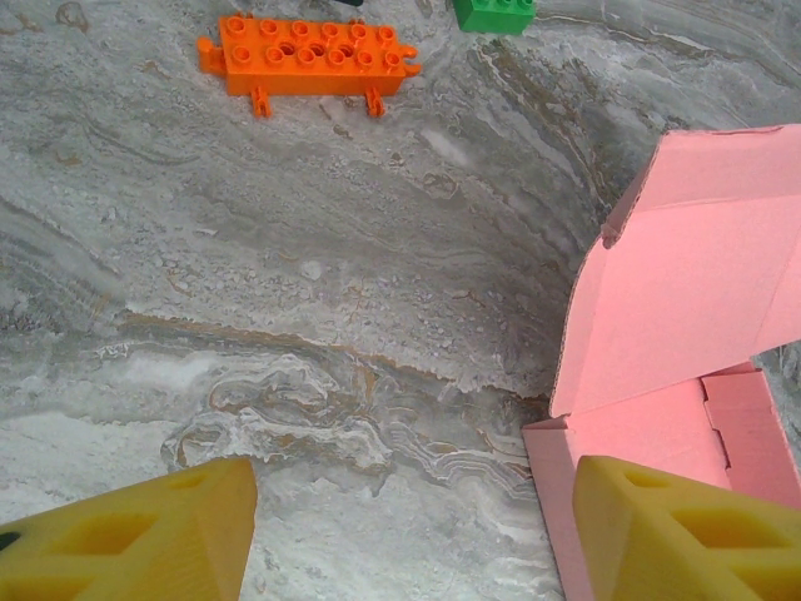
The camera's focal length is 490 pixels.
If the orange brick seen at (265, 56) were in the middle of the frame, which direction, left or right, would the camera turn to put the green brick seen at (498, 24) there instead?

Right.

Spin the picture half a turn in its own plane. Which side of the orange brick seen at (265, 56) is the green brick seen at (498, 24) on then, left or right?

Left.

To push the box seen at (688, 288) aside, should the gripper travel along the right or left part of the frame?

Right.

